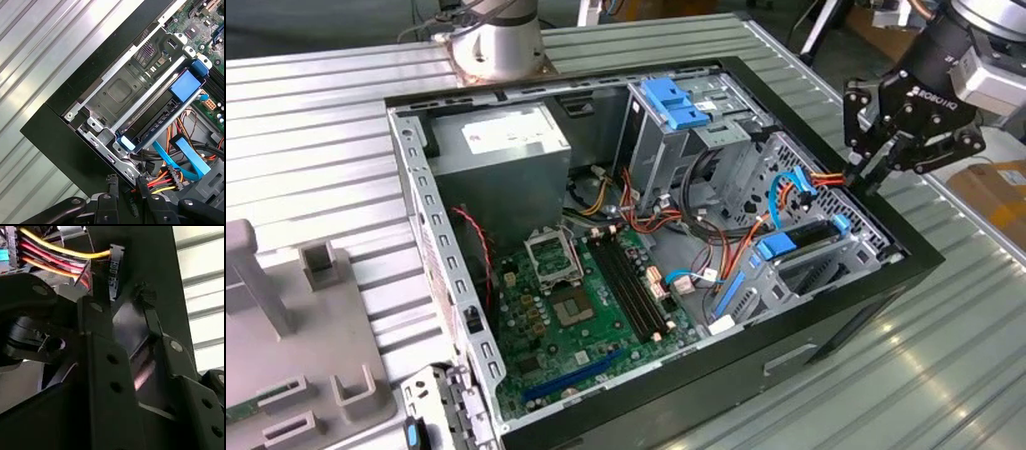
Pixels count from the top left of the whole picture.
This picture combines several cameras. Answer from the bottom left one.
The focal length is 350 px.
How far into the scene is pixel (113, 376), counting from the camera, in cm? about 9cm
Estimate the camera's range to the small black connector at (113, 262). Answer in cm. about 15cm
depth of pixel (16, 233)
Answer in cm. about 15cm
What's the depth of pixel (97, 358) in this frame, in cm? about 9cm
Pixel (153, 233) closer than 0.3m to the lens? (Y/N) Y
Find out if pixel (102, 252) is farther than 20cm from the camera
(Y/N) N
